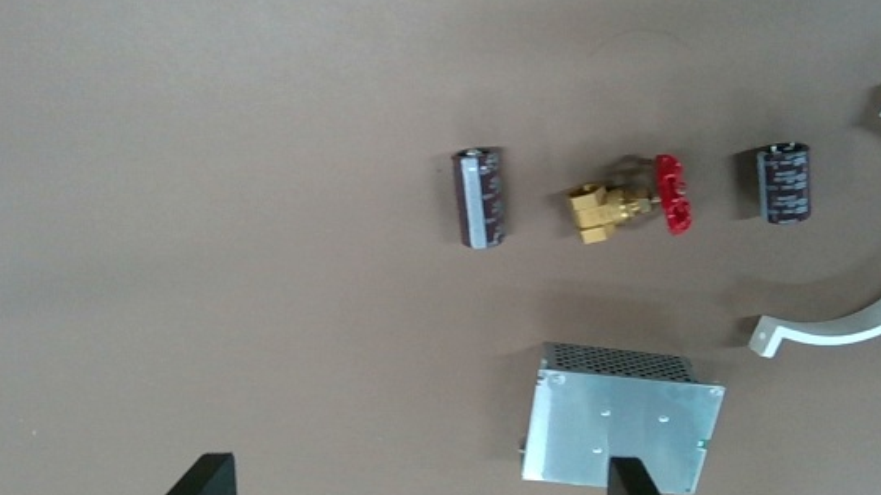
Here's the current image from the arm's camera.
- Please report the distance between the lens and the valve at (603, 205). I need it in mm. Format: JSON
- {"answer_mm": 408}
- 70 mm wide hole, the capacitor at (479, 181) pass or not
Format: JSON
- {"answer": true}
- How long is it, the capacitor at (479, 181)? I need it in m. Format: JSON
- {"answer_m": 0.065}
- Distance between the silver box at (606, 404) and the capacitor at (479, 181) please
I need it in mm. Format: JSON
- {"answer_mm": 183}
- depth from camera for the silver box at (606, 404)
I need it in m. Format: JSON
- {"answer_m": 0.446}
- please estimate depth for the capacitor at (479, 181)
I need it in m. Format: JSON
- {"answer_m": 0.400}
